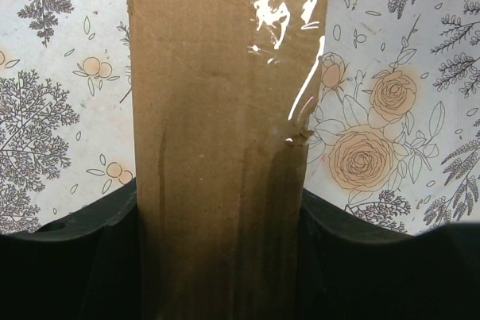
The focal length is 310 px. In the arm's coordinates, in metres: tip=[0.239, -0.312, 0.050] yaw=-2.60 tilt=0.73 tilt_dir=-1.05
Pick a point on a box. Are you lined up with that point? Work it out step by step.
Box: pixel (218, 137)
Going straight down, the gripper lands at: (216, 169)
Gap right in the picture ≈ -0.001 m
Gap up in the picture ≈ 0.026 m
Picture right, in the arm's axes = (cos(yaw), sin(yaw)) = (cos(-2.60), sin(-2.60)) = (-0.857, -0.516)
Picture up, in the arm's axes = (-sin(yaw), cos(yaw)) = (0.516, -0.857)
Move = gap right × picture right + gap up × picture up = -0.001 × (-0.857, -0.516) + 0.026 × (0.516, -0.857) = (0.014, -0.022) m
New position = tip + move = (0.239, -0.312) + (0.014, -0.022) = (0.253, -0.334) m
Length of the move = √(0.014² + (-0.022)²) = 0.026 m
Lined up (within 0.02 m)? 0.026 ≥ 0.02, so no
